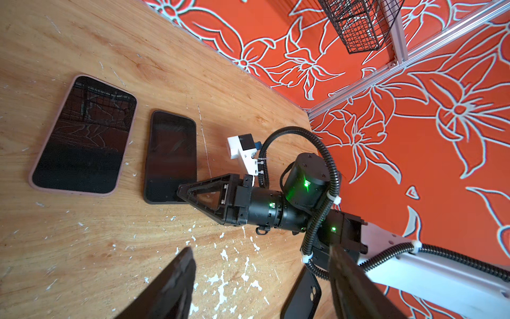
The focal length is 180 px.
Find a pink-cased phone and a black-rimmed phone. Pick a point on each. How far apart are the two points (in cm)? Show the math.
Pink-cased phone: at (83, 135), depth ≈ 22.1 cm
Black-rimmed phone: at (171, 157), depth ≈ 29.4 cm
Offset in the image plane ≈ 7.9 cm
Depth offset = 29.4 − 22.1 = 7.3 cm
Total distance = √(offset in the image plane² + depth offset²) = √(7.9² + 7.3²) = 10.8 cm
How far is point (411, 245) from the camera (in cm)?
22.6
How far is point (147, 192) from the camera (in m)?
0.251
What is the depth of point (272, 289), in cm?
36.4
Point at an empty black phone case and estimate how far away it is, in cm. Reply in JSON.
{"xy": [302, 295], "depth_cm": 40.9}
